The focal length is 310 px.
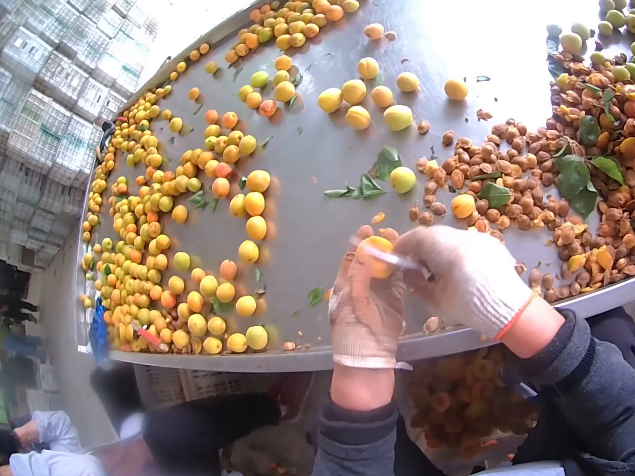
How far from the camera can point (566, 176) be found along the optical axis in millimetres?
314

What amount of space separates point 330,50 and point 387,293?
1.848 feet

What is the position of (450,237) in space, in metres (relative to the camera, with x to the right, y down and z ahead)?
(0.112, 0.000, 0.246)

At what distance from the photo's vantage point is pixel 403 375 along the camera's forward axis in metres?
0.530

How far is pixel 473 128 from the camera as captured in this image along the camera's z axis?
419 mm

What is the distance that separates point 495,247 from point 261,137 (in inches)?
20.63

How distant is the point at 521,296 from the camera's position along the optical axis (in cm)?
22.3

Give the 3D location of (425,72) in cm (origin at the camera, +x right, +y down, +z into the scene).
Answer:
(18.3, -30.5, 48.3)

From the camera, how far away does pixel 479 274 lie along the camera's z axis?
22.5cm

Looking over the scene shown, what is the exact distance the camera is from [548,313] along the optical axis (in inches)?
8.21

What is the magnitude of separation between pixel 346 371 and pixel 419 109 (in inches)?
16.54

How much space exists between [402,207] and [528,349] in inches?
11.42

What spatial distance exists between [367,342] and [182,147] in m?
0.792

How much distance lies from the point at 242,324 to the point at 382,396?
0.322 metres

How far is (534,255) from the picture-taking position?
0.330 m

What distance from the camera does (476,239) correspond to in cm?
24.7

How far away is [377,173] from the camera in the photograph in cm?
47.3

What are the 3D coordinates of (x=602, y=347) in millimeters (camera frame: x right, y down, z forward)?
(266, 114, 189)
